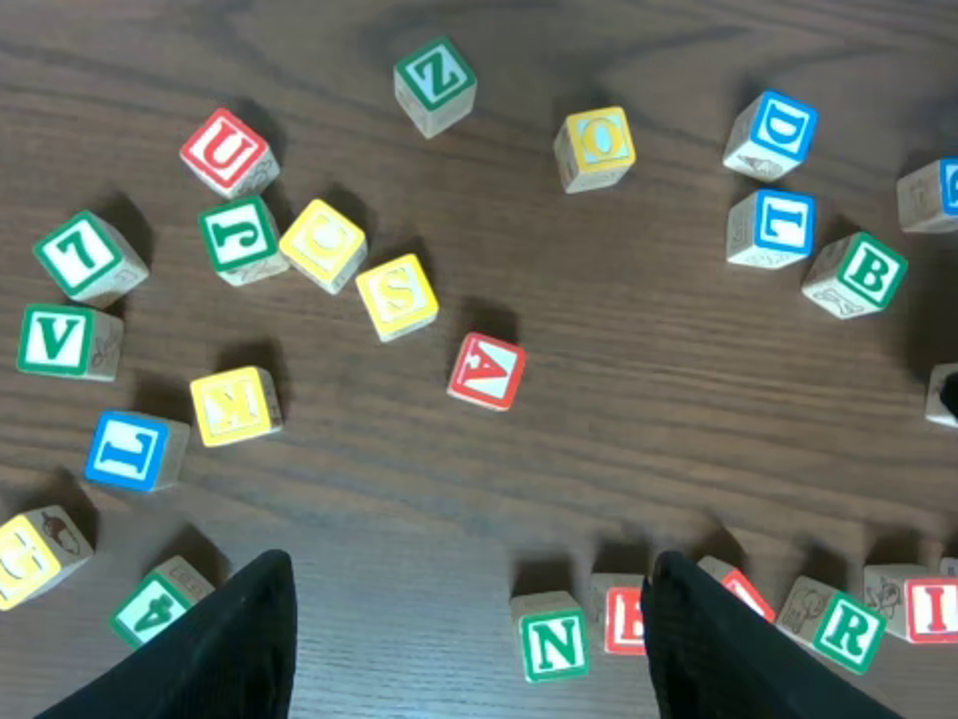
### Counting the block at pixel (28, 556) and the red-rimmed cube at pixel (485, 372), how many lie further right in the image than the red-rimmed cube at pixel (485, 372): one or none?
None

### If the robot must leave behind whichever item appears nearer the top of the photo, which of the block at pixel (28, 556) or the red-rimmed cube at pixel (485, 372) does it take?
The block

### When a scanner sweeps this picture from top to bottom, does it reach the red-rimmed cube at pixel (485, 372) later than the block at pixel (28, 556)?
No

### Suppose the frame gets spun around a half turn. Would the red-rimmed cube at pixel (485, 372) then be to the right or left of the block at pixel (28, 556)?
Left

